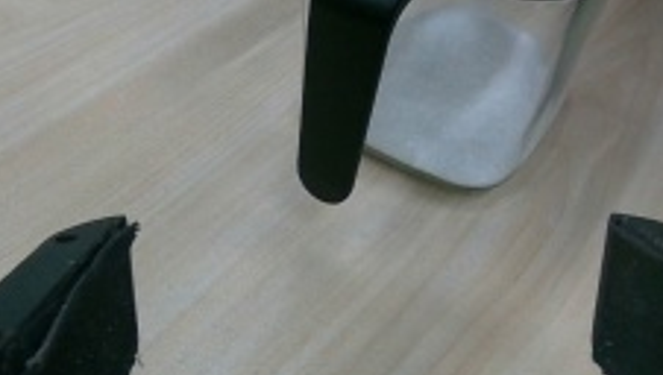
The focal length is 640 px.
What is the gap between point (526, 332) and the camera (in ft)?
0.53

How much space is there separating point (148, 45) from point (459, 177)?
12.1 cm

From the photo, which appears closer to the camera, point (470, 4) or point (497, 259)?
point (470, 4)

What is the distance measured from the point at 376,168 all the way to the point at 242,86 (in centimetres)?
5.7

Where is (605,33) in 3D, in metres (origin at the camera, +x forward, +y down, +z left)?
(0.251, -0.060, -0.107)

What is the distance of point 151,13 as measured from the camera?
24.2cm

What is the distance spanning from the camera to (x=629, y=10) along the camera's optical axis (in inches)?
10.37

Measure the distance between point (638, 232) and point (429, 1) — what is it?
8.2 centimetres

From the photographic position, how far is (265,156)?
19.7 centimetres

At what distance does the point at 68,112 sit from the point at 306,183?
0.09m

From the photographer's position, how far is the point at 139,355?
15.1cm

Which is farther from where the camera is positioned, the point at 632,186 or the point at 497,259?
the point at 632,186

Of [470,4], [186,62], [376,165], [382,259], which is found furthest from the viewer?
[186,62]

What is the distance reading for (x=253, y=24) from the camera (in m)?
0.24

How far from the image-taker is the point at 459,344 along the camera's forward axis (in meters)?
0.16

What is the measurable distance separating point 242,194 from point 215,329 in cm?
4.4

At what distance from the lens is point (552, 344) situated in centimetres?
16.1

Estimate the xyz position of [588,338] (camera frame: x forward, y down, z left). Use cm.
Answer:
(16.3, 3.9, -6.6)

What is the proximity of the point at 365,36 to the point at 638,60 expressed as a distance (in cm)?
15.7

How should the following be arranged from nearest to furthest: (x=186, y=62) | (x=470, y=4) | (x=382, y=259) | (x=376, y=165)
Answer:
(x=470, y=4)
(x=382, y=259)
(x=376, y=165)
(x=186, y=62)

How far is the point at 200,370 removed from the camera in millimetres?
150

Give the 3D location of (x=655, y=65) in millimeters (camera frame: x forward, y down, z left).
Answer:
(240, -45, -120)

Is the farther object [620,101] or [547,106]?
[620,101]
